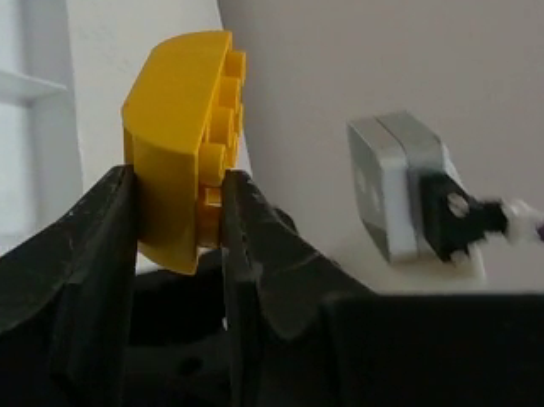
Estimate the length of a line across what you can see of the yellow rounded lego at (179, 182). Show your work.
Real size ≈ 6.0 cm
Edges: (176, 270), (186, 34)
Size in pixels = sqrt((186 - 176)^2 + (270 - 34)^2) = 236 px
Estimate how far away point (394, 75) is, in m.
0.729
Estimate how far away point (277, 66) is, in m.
0.786
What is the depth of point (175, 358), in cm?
20.0
